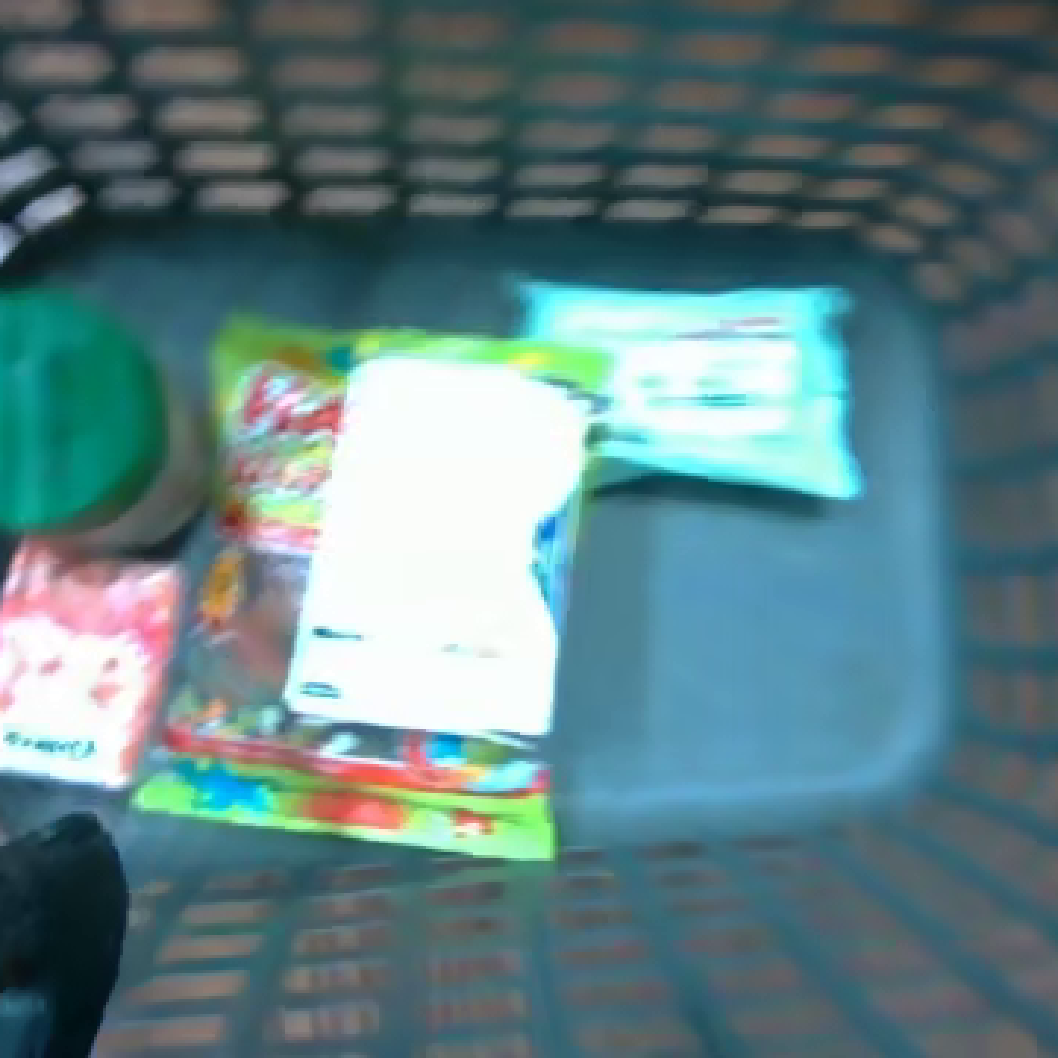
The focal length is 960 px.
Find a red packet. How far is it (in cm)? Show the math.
Location: (74, 659)
Edges: (50, 778), (87, 563)
Apparent size = sqrt((87 - 50)^2 + (778 - 563)^2) = 218 px
Real size ≈ 6.7 cm
Distance = focal length * real size / apparent size = 960 * 6.7 / 218 = 29.5 cm
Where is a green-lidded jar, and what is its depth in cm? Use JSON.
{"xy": [42, 430], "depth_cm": 25.2}
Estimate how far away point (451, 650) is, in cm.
31.3
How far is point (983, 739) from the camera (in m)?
0.36
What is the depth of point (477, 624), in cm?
31.4
